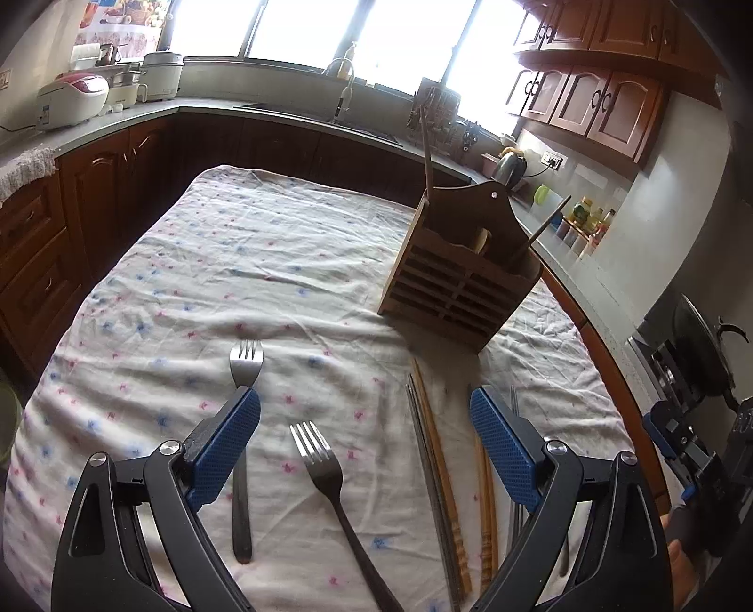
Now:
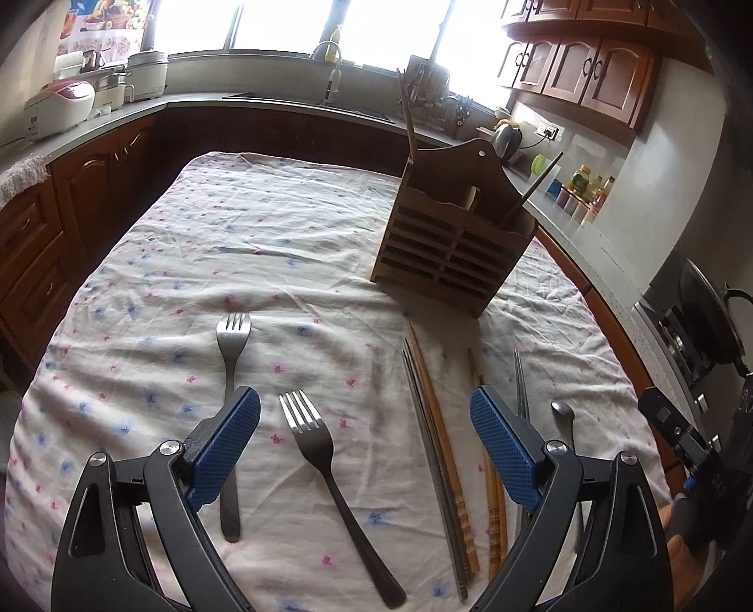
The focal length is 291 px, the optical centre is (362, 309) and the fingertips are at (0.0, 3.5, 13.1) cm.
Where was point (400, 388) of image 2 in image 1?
[404, 422]
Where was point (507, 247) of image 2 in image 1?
[512, 290]
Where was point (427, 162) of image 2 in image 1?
[441, 202]
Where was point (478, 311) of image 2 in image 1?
[479, 347]
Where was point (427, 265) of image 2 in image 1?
[433, 302]
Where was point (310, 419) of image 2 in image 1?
[320, 449]
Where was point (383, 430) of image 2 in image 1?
[388, 461]
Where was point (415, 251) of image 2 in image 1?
[423, 289]
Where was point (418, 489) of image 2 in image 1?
[417, 517]
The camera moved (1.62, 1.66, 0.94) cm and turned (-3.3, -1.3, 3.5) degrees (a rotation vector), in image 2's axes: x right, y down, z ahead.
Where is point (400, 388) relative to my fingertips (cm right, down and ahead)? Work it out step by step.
In image 1: (404, 422)
Lens distortion: too large to triangulate
Estimated depth ≈ 23.6 cm
Right of the camera ≈ 3.2 cm
Down from the camera ≈ 6.7 cm
From the fingertips = (right, down, depth) - fingertips = (3.2, 6.7, 23.6) - (0.0, 3.5, 13.1) = (3.2, 3.2, 10.5) cm
Between the fingers? no
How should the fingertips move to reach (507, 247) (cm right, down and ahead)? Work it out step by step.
In image 1: (512, 290)
Lens distortion: too large to triangulate
Estimated depth ≈ 26.9 cm
Right of the camera ≈ 15.0 cm
Down from the camera ≈ -6.4 cm
From the fingertips = (right, down, depth) - fingertips = (15.0, -6.4, 26.9) - (0.0, 3.5, 13.1) = (15.0, -9.9, 13.8) cm
Between the fingers? no
